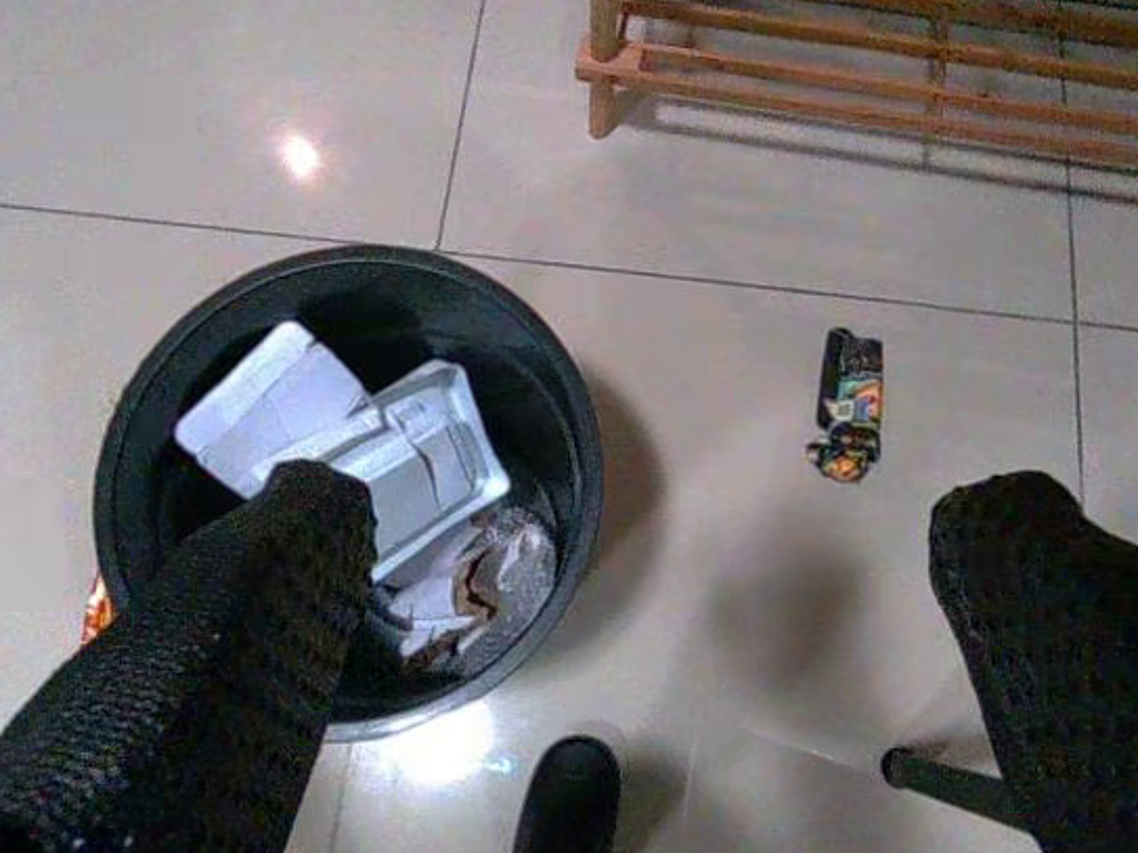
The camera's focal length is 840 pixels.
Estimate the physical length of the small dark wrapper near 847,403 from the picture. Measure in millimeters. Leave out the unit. 120
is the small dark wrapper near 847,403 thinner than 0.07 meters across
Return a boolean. true
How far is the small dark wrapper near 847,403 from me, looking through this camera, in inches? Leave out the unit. 26.3
